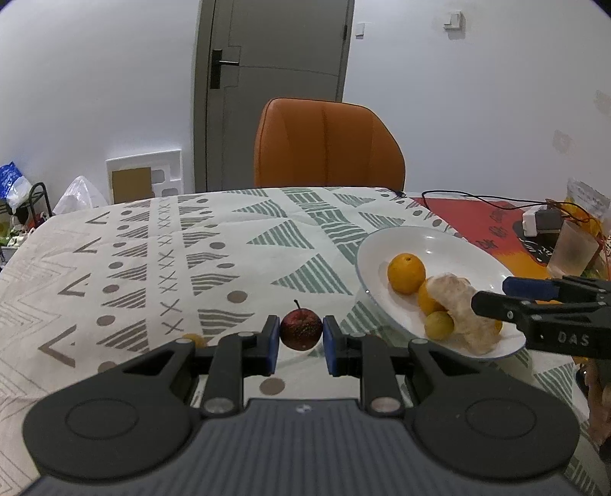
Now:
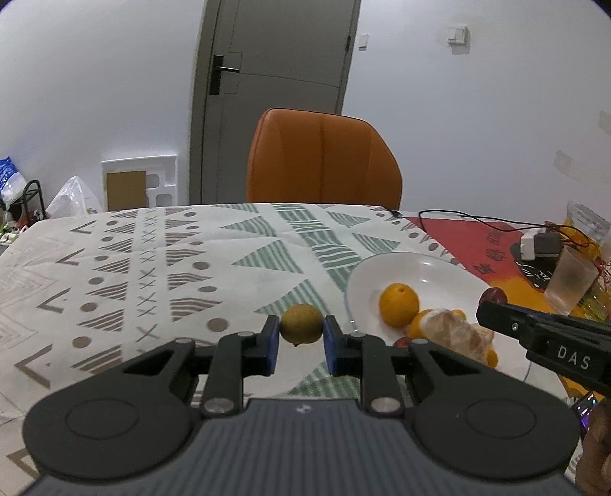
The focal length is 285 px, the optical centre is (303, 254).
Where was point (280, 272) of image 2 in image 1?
[293, 249]
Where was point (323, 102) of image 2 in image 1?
[323, 90]
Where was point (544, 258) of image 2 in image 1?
[546, 234]
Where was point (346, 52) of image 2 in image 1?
[343, 41]
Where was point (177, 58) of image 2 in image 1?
[176, 54]
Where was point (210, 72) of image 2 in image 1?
[209, 66]
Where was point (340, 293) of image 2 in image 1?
[351, 266]
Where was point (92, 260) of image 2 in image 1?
[110, 246]
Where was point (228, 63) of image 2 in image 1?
[227, 57]
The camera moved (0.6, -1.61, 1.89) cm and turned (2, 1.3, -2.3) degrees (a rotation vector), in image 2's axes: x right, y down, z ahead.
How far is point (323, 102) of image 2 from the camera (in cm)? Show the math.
Same point in image 1: (323, 90)
Lens distortion: too large to triangulate
Depth ≈ 155.7 cm
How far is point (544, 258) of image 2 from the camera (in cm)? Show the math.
Same point in image 1: (546, 234)
Lens distortion: too large to triangulate
Depth ≈ 48.7 cm
